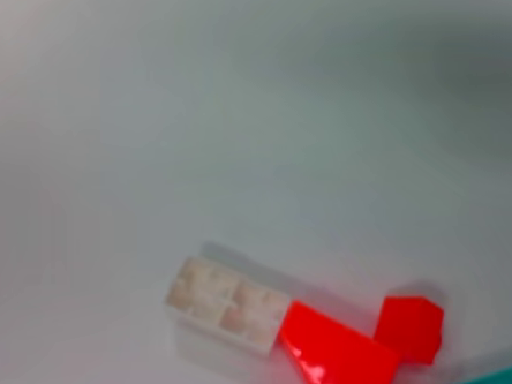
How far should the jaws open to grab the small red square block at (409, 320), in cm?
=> 1.7 cm
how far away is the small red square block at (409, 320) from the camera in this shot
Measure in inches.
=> 7.4 in
